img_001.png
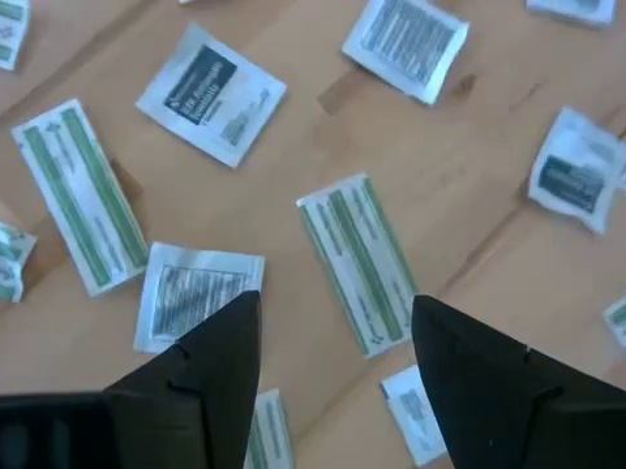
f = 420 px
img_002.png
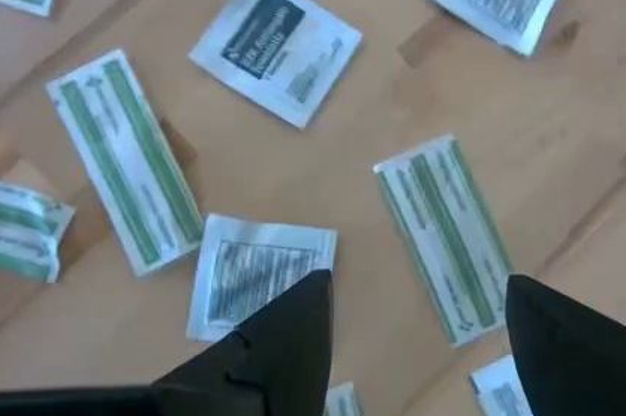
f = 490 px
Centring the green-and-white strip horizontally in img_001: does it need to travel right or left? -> right
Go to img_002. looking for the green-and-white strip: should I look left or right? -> left
